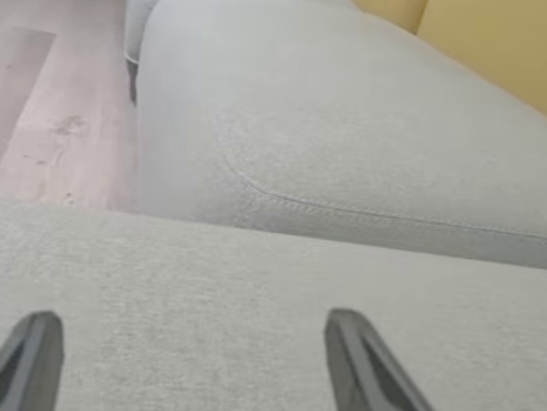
how much further back is the point at (444, 6) compared to the point at (438, 139)
(Unit: centimetres)
86.2 cm

how much further back is the point at (408, 109) compared to the point at (93, 317)
(Unit: centimetres)
52.6 cm

how much further back is the point at (391, 31) compared to the point at (375, 126)
(Unit: centimetres)
68.3 cm

If I drew a straight line from the point at (438, 139) to the point at (452, 0), how long would it be, in centimetres?
93.3 cm

Guess how far the point at (452, 0) is from the lens. (Unit: centimetres)
155.5 cm

how far is the point at (93, 317) from the point at (408, 109) in real life
(Unit: centimetres)
59.2 cm

Estimate how far the point at (391, 31) lies from the point at (444, 6) in the physical scene. (Unit: centimetres)
24.9 cm

